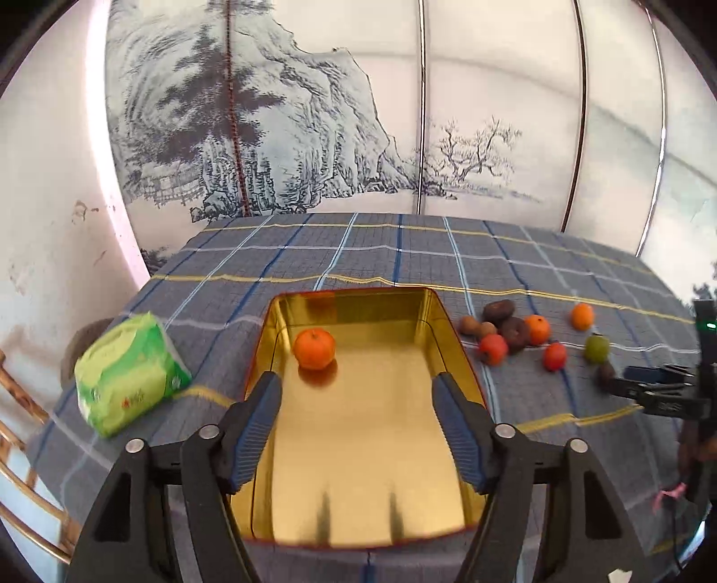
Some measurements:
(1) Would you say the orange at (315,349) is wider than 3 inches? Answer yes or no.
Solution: no
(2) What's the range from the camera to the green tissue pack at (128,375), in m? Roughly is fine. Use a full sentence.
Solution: The green tissue pack at (128,375) lies at roughly 0.19 metres from the camera.
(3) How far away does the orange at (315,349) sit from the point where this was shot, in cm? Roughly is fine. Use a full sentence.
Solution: The orange at (315,349) appears at a camera distance of 25 centimetres.
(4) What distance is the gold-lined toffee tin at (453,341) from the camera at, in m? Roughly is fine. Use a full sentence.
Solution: From the lens, the gold-lined toffee tin at (453,341) is about 0.24 metres away.
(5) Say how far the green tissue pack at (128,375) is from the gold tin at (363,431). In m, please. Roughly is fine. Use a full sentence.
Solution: In the real scene, the green tissue pack at (128,375) and the gold tin at (363,431) are separated by 0.23 metres, point to point.
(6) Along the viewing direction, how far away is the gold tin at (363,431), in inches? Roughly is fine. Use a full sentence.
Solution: From the lens, the gold tin at (363,431) is about 9 inches away.
